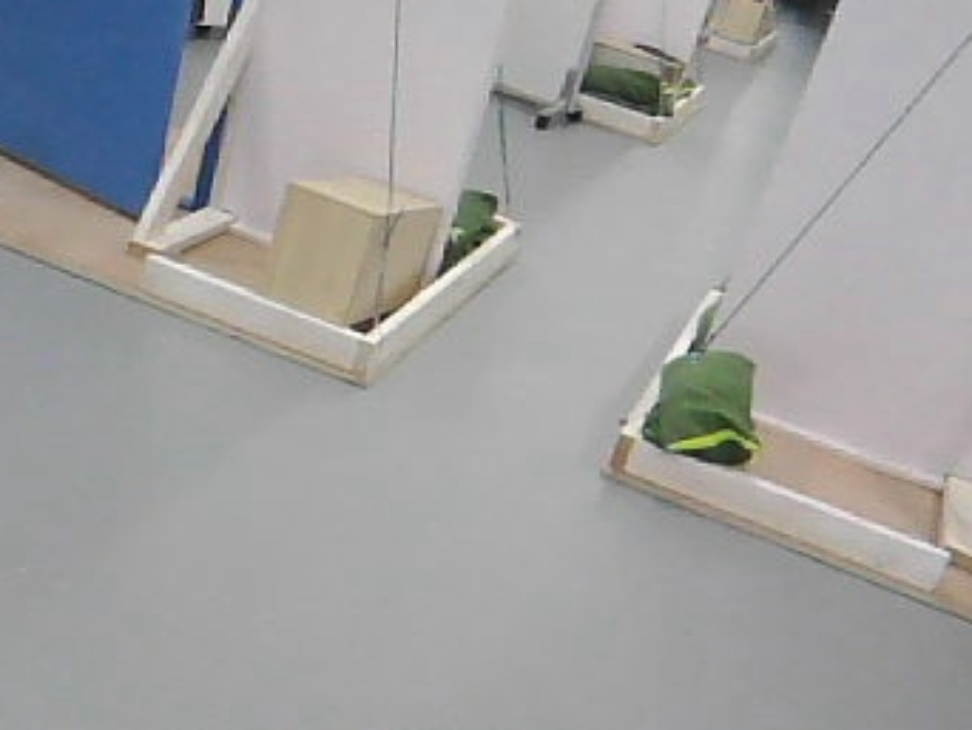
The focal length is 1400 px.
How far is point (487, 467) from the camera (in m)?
2.682
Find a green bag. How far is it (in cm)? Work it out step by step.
Location: (703, 401)
Endpoints: (661, 388), (750, 418)
Size in pixels = sqrt((750 - 661)^2 + (418 - 388)^2) = 94 px
Physical size: about 18.0 cm
Depth = focal length * physical size / size in pixels = 1400 * 18.0 / 94 = 268.1 cm
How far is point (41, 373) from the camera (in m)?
2.578
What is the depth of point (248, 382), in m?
2.754
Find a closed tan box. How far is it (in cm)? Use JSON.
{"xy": [353, 245], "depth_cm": 284.1}
